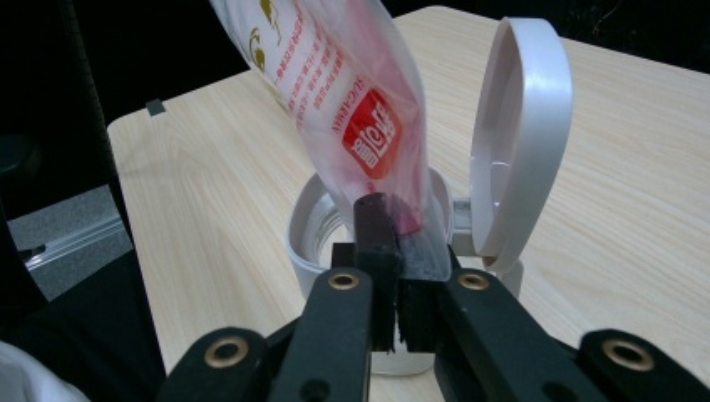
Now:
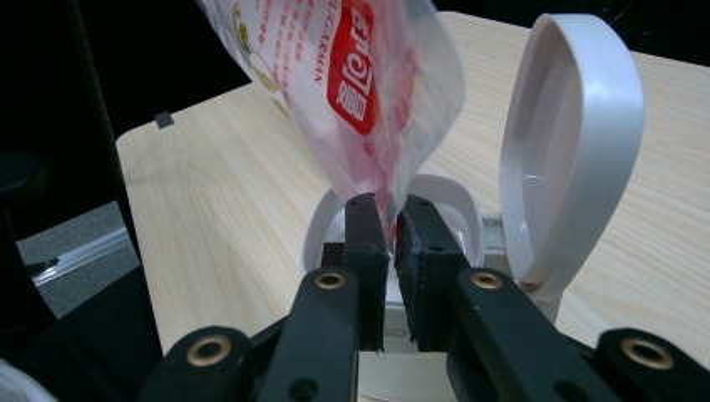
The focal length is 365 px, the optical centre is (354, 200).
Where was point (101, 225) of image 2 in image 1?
[89, 213]
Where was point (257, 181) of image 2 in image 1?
[247, 169]
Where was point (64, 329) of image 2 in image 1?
[56, 312]
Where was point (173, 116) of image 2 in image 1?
[164, 104]
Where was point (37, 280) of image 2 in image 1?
[26, 266]
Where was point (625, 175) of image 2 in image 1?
[558, 157]
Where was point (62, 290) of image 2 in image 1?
[50, 277]
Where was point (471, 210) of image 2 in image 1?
[444, 194]
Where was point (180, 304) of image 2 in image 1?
[171, 283]
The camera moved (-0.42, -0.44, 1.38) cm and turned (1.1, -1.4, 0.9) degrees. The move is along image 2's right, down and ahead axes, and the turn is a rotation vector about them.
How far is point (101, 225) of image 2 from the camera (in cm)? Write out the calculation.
Same point in image 1: (89, 213)
Lens distortion: small
With the camera's turn undone = (89, 213) rotated by (-1.1, 1.4, -0.9) degrees = (102, 224)
Disparity in x = 102 − 101 = 1 px, too small to triangulate
Depth by eye ≈ 127.6 cm
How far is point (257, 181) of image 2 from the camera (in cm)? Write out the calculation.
Same point in image 1: (247, 169)
Lens distortion: small
With the camera's turn undone = (247, 169) rotated by (-1.1, 1.4, -0.9) degrees = (256, 178)
Disparity in y = 178 − 181 = -3 px, too small to triangulate
Depth by eye ≈ 36.7 cm
